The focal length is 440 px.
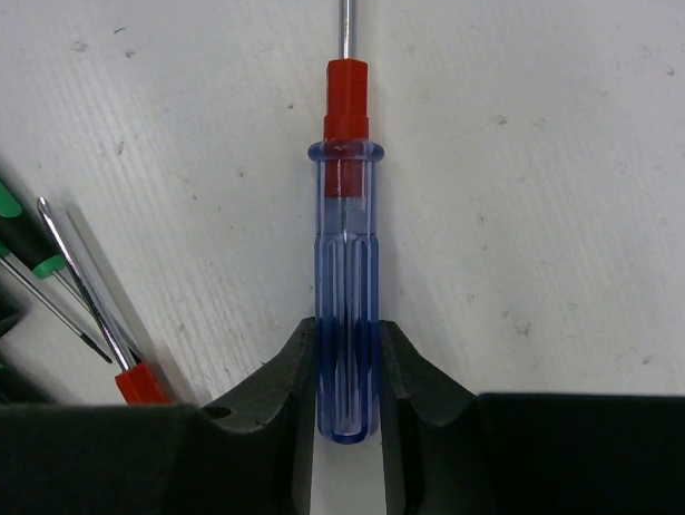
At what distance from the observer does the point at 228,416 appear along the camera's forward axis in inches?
2.74

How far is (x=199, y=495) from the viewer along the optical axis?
46 mm

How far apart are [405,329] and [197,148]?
0.302 ft

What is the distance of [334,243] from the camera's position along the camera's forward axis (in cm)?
13.7

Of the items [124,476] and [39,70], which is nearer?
[124,476]

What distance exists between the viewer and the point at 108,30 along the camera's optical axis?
139mm

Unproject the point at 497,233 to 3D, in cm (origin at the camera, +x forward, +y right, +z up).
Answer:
(15.0, 5.3, 0.8)

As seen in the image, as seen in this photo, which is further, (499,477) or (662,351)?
(662,351)

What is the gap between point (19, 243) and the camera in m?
0.137

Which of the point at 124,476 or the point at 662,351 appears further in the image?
the point at 662,351

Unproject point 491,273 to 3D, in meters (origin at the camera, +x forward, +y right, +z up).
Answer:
(0.151, 0.052, -0.006)

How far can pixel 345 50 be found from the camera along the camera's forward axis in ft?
0.465

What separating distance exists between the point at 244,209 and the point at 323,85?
0.048 meters

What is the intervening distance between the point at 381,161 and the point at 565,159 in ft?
0.209

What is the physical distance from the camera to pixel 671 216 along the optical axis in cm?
15.1

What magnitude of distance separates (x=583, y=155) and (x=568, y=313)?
0.182 ft

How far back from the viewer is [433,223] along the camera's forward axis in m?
0.149

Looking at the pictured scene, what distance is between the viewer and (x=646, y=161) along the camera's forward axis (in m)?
0.149

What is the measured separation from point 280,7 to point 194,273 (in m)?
0.091

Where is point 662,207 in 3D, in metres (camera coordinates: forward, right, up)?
(0.151, 0.113, 0.018)

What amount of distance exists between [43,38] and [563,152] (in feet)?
0.566
